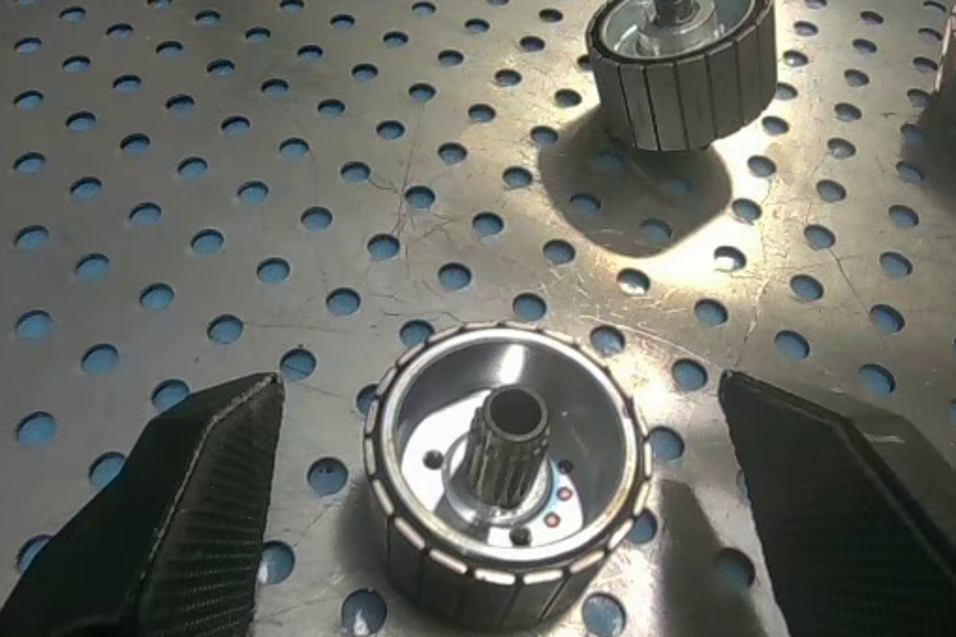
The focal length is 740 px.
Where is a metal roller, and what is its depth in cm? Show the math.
Location: (680, 47)
Edges: (592, 65), (774, 51)
Span in pixels = √((774 − 592)² + (65 − 51)²) = 183 px
Actual span ≈ 3.4 cm
Depth = focal length × actual span ÷ span in pixels = 740 × 3.4 ÷ 183 = 13.7 cm
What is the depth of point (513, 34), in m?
0.179
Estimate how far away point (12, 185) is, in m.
0.144
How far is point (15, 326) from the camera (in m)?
0.126
